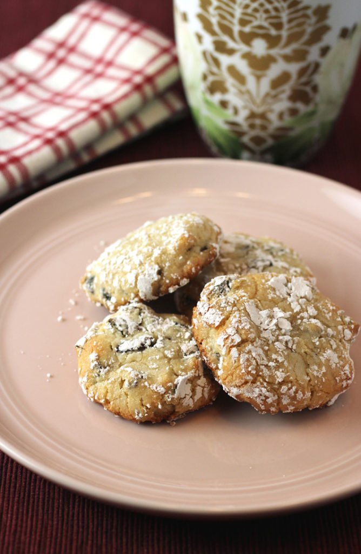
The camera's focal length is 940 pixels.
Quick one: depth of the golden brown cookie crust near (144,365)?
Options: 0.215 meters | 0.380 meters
0.380 meters
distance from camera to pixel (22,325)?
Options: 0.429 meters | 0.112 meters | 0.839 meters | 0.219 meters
0.429 meters
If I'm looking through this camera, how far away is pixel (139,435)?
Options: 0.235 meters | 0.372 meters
0.372 meters
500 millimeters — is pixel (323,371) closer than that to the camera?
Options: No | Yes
Yes
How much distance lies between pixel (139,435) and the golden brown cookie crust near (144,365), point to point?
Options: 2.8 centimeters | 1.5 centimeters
2.8 centimeters
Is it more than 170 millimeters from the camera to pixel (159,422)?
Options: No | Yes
Yes
